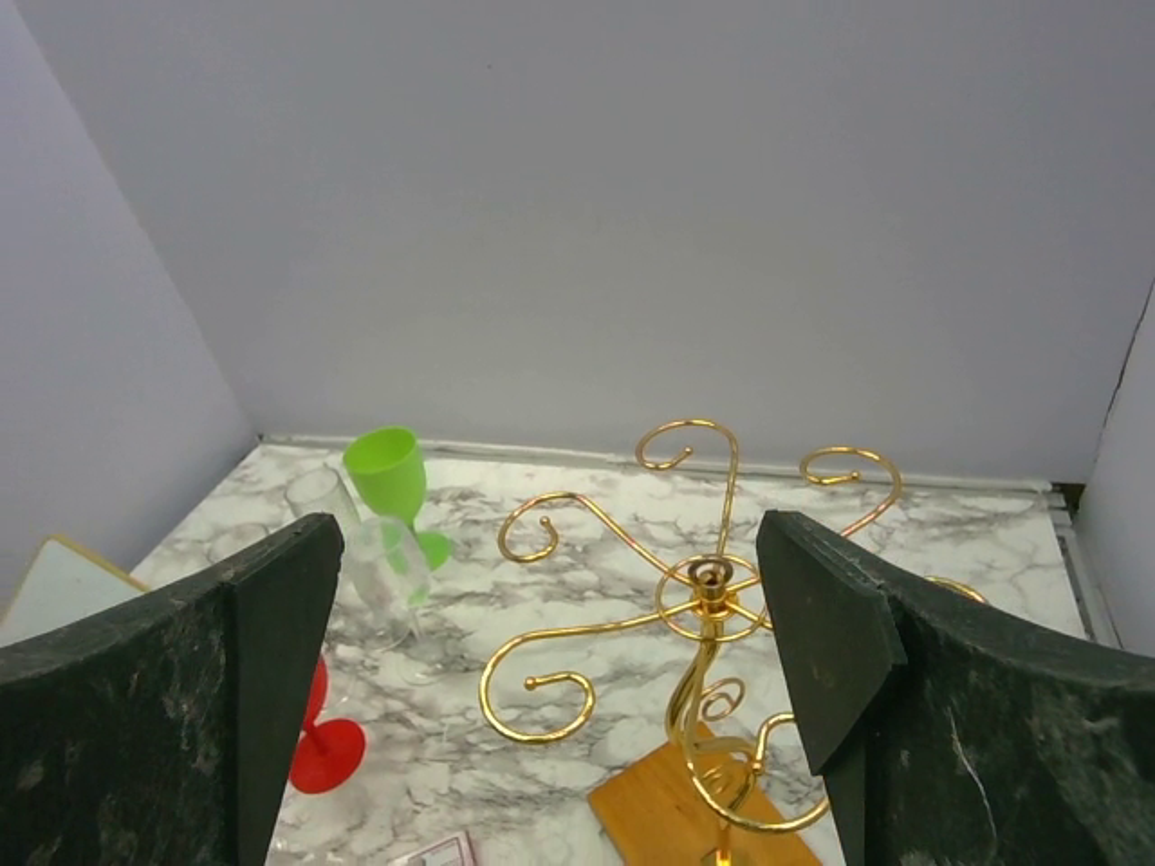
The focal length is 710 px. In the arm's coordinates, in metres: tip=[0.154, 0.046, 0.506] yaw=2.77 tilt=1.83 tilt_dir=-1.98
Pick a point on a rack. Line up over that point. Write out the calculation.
Rack: pixel (713, 596)
Where the gripper would land: below the image
Offset right in the image ≈ 0.049 m
Offset up in the image ≈ 0.128 m
Image right, in the arm's axes = (cos(yaw), sin(yaw)) = (cos(2.77), sin(2.77)) = (-0.932, 0.363)
Image up, in the arm's axes = (-sin(yaw), cos(yaw)) = (-0.363, -0.932)
Move = offset right * image right + offset up * image up = 0.049 * (-0.932, 0.363) + 0.128 * (-0.363, -0.932) = (-0.092, -0.102) m
Goal = tip + move = (0.154, 0.046) + (-0.092, -0.102) = (0.062, -0.056) m
Length of the move = sqrt((-0.092)^2 + (-0.102)^2) = 0.137 m
Lined up to begin with (within 0.02 m)? 0.137 >= 0.02, so no
